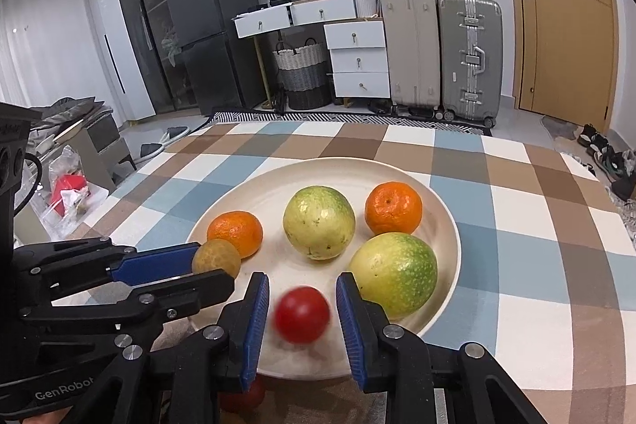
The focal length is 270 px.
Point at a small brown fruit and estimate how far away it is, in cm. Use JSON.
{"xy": [216, 258], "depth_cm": 15.1}
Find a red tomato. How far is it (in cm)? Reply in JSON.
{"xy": [302, 314], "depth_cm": 13.8}
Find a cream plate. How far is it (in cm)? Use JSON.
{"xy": [325, 173], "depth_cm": 28.7}
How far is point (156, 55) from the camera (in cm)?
225.6
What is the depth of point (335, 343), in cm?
15.8
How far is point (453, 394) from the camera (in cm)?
6.0
